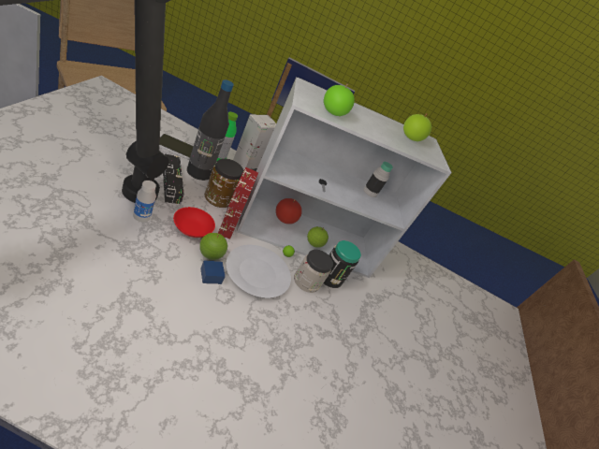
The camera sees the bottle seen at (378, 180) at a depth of 3.7 feet.
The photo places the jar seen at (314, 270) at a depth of 3.4 feet.
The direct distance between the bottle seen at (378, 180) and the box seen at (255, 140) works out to 1.3 feet.
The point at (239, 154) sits 4.4 feet from the camera.
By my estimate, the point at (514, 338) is 4.3 feet from the camera.
